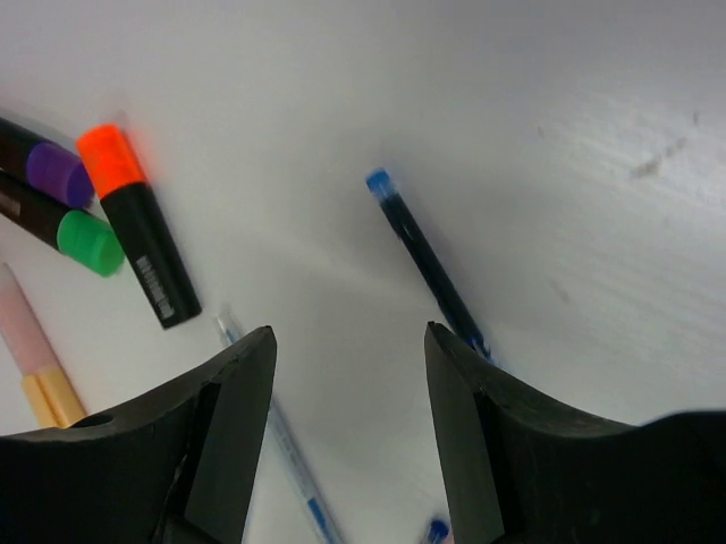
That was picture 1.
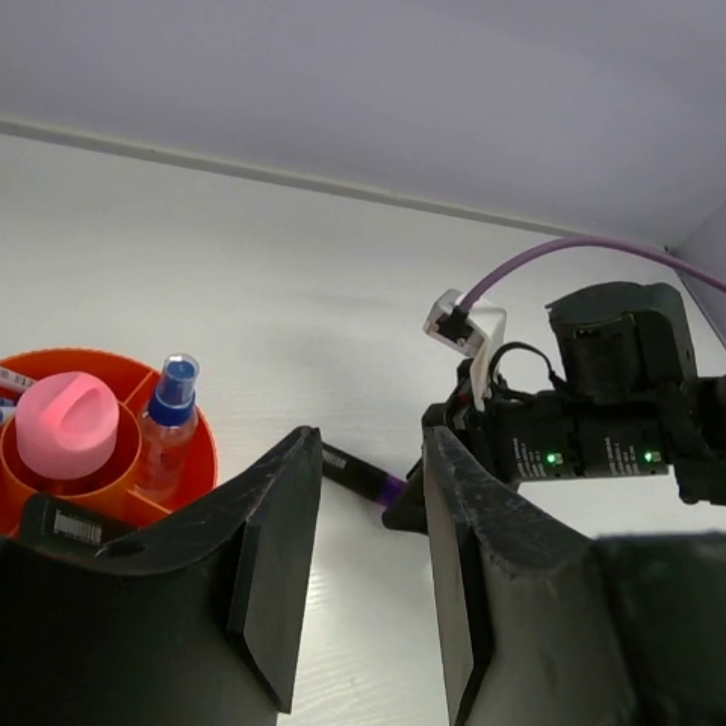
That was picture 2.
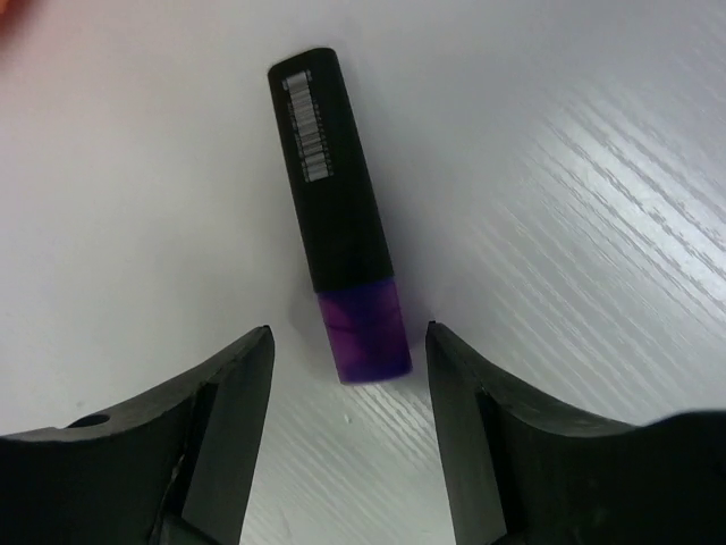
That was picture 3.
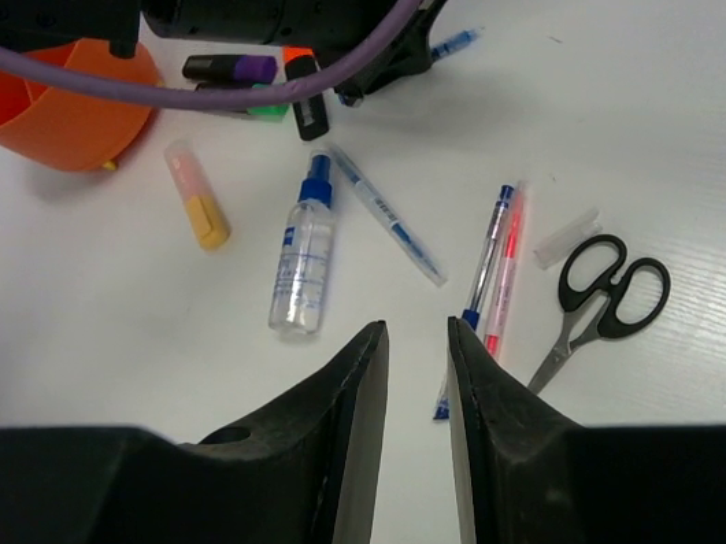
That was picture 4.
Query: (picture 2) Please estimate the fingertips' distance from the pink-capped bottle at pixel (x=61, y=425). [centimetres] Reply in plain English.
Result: Around 17.3 cm, I'd say.
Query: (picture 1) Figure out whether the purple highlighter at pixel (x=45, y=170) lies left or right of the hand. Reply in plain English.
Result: My answer: left.
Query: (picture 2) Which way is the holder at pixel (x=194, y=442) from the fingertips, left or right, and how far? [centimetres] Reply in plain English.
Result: Close to 11.5 cm to the left.
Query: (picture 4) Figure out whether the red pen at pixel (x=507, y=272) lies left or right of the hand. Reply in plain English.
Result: Confirmed: right.
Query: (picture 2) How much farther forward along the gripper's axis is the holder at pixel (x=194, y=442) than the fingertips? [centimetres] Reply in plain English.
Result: It's 11.2 cm.
